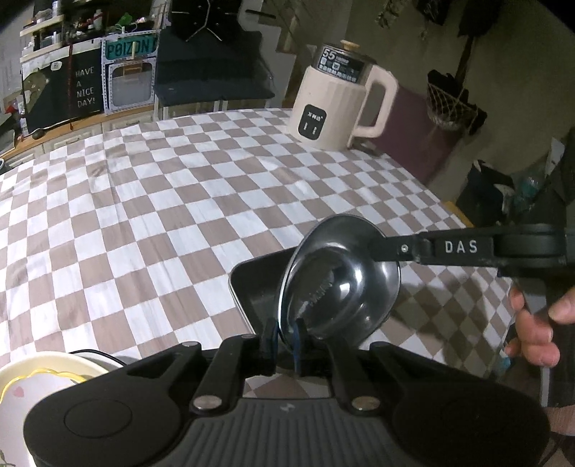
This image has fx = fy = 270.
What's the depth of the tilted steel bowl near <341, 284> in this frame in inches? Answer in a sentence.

It's about 8.6 inches away.

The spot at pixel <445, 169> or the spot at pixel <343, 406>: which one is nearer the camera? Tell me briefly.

Should be the spot at pixel <343, 406>.

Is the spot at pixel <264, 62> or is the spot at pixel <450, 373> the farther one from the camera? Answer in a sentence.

It would be the spot at pixel <264, 62>.

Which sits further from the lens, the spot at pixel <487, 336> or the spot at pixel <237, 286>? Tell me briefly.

The spot at pixel <487, 336>, by depth.

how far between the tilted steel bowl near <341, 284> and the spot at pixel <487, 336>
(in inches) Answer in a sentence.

It's about 12.1 inches.

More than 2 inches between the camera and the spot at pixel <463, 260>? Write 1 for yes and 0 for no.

1

